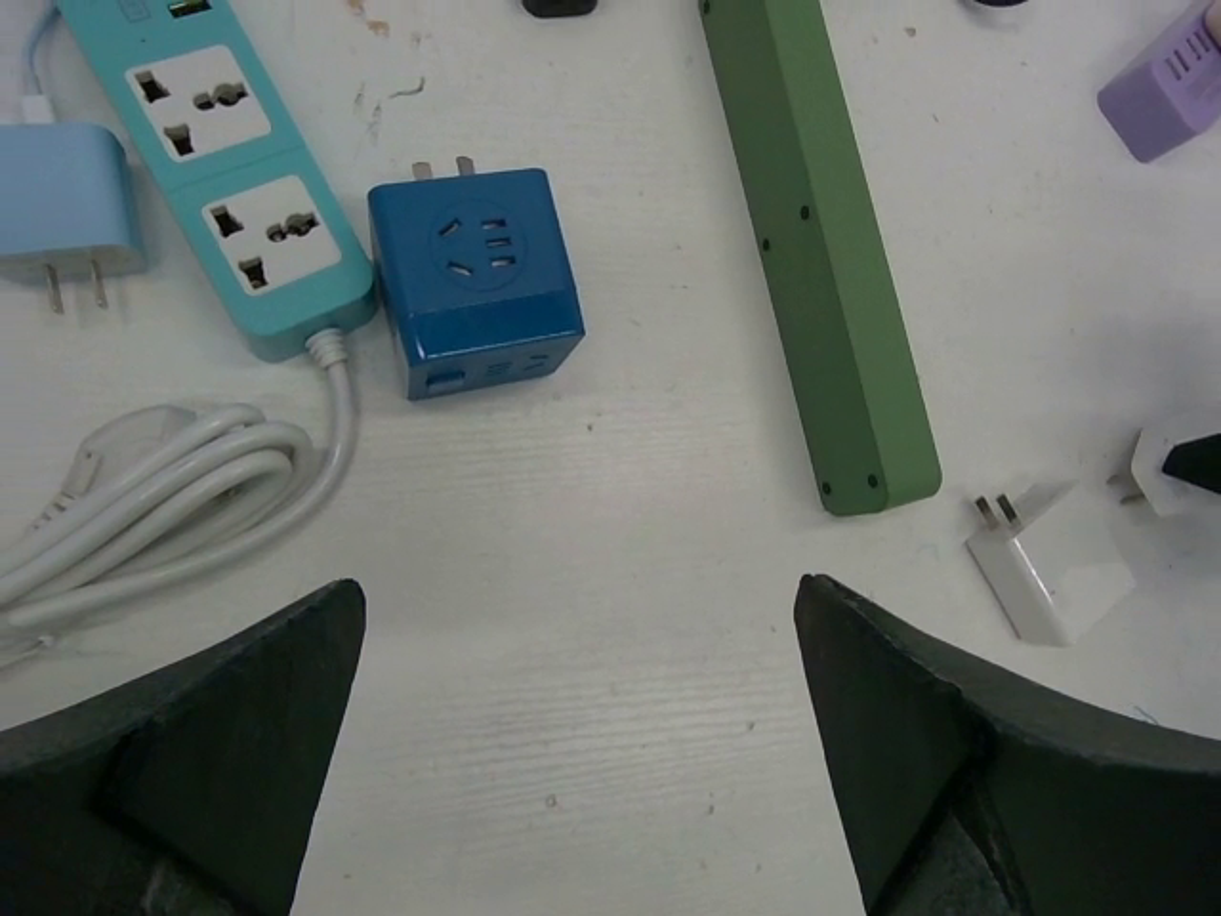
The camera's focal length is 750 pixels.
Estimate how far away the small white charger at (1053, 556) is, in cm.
32.1
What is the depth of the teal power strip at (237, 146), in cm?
24.3
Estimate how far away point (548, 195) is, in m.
0.246
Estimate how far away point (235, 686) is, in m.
0.096
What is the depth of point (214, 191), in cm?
24.2
